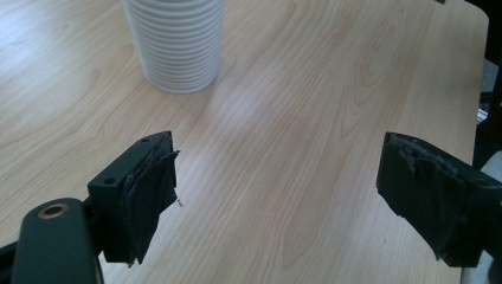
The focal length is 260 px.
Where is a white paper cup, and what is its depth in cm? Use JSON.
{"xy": [174, 26], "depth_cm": 17.1}
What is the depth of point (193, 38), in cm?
18.4
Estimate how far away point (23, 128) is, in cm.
19.6
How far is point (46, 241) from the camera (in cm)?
5.4
